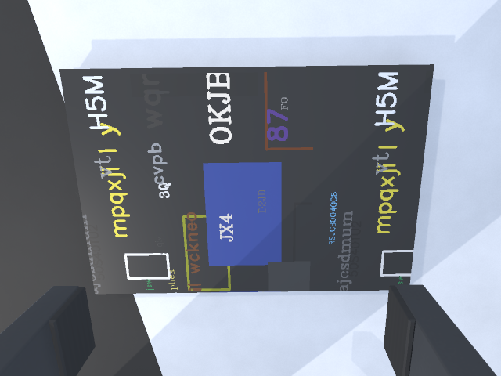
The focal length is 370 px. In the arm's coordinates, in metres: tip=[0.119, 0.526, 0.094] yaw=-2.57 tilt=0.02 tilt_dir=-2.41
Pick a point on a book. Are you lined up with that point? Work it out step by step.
Book: pixel (249, 175)
Going straight down, the gripper lands at: (250, 190)
Offset right in the picture ≈ 0.000 m
Offset up in the picture ≈ 0.009 m
Picture right, in the arm's axes = (cos(yaw), sin(yaw)) = (cos(-2.57), sin(-2.57)) = (-0.841, -0.541)
Picture up, in the arm's axes = (-sin(yaw), cos(yaw)) = (0.541, -0.841)
Move = offset right · picture right + offset up · picture up = 0.000 · (-0.841, -0.541) + 0.009 · (0.541, -0.841) = (0.005, -0.008) m
New position = tip + move = (0.119, 0.526) + (0.005, -0.008) = (0.124, 0.518) m
Distance to move = √(0.005² + (-0.008)²) = 0.009 m
Lined up (within 0.02 m)? 0.009 < 0.02, so yes
